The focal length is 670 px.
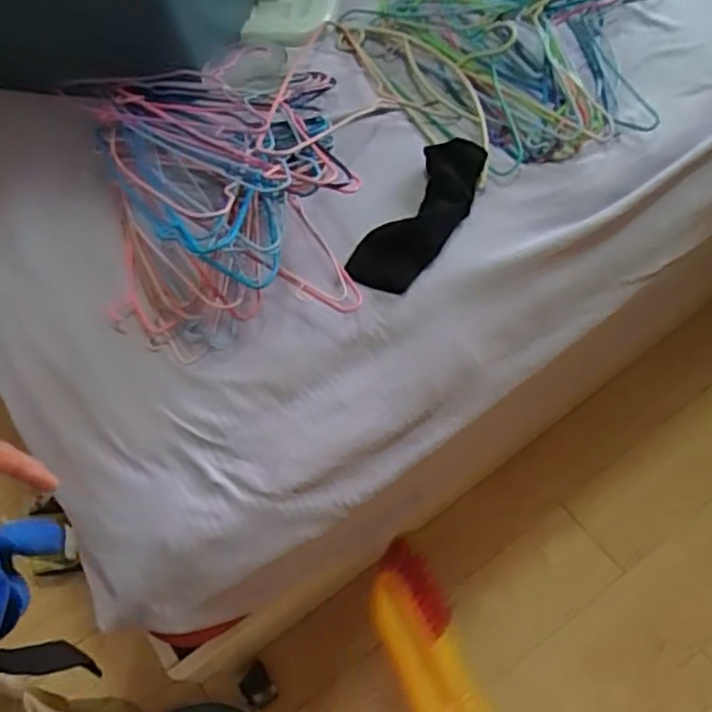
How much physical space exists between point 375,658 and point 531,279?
0.697m

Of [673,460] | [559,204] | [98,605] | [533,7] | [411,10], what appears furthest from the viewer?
[673,460]

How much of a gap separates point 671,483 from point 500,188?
2.334ft

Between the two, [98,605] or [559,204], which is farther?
[559,204]

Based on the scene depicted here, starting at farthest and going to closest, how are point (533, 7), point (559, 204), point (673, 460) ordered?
1. point (673, 460)
2. point (533, 7)
3. point (559, 204)

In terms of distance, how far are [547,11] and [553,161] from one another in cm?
24.3

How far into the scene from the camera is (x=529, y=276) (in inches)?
31.54

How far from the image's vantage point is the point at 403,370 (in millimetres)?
754

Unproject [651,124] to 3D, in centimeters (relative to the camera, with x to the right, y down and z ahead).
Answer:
(37.8, -29.6, 87.4)

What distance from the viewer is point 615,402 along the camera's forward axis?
4.278ft

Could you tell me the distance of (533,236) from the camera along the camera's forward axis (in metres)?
0.817

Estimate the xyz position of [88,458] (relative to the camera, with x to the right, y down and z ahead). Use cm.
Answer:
(-30.8, 11.8, 76.4)

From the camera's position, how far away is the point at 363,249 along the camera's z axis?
830mm

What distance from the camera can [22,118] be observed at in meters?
1.122

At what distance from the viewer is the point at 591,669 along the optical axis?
1.082 m

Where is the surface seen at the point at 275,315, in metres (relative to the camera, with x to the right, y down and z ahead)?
(-0.096, -0.048, 0.795)

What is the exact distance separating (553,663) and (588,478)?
32.6 cm

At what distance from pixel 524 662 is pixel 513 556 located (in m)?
0.175

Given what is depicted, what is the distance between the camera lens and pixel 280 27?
1.111 m

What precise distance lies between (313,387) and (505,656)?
63.0 centimetres

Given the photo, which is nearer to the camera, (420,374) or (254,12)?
(420,374)

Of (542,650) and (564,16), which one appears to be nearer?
(564,16)

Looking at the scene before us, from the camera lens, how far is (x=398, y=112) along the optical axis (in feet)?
3.053
